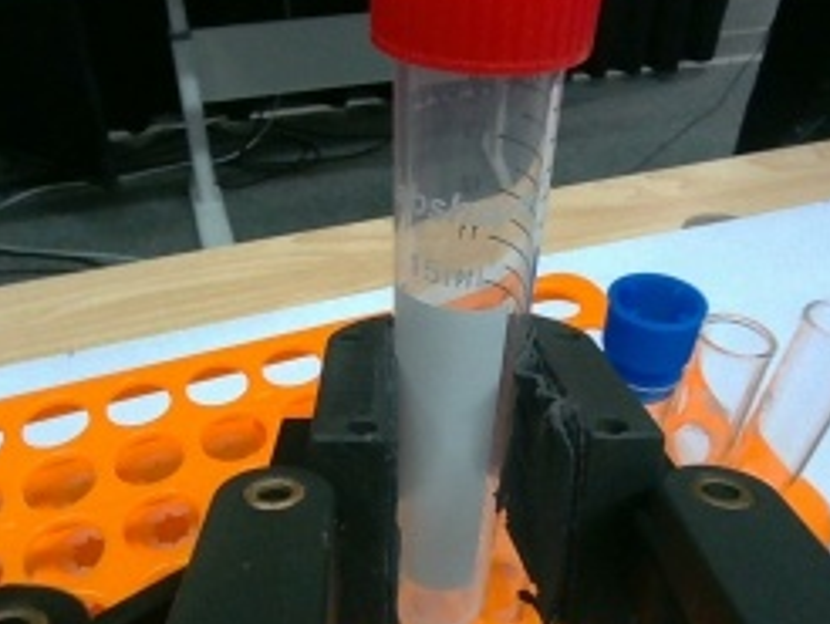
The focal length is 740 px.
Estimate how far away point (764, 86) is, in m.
1.360
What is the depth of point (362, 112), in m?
2.136
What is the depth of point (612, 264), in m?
0.355
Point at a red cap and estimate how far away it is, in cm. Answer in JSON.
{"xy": [477, 8], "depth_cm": 5.4}
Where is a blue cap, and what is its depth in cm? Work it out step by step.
Position in the image: (656, 301)
Endpoints: (607, 320), (689, 351)
Size in pixels = sqrt((689 - 607)^2 + (351 - 320)^2) = 88 px
Actual size ≈ 1.5 cm
Distance = focal length * actual size / size in pixels = 740 * 1.5 / 88 = 12.6 cm
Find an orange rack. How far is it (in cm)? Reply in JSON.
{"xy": [45, 487], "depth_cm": 19.0}
